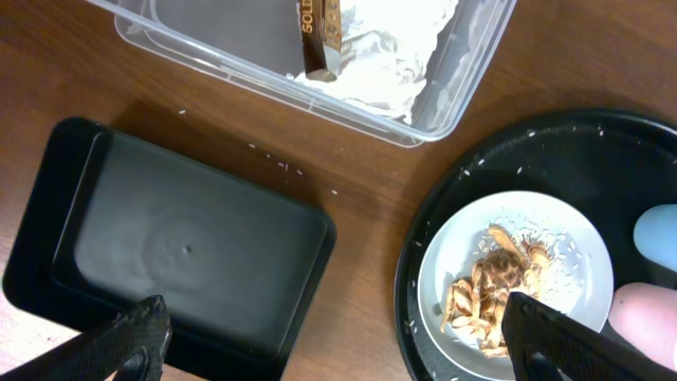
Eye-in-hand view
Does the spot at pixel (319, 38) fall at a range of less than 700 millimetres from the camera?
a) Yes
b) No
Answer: a)
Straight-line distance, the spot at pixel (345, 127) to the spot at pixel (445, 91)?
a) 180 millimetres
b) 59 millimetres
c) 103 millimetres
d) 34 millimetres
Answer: c)
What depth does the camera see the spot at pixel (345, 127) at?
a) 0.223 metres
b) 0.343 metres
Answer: b)
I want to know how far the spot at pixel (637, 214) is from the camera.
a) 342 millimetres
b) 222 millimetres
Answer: a)
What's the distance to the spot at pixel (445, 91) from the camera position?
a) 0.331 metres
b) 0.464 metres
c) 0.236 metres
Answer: a)
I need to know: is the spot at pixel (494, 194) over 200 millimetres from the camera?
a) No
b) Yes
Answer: b)
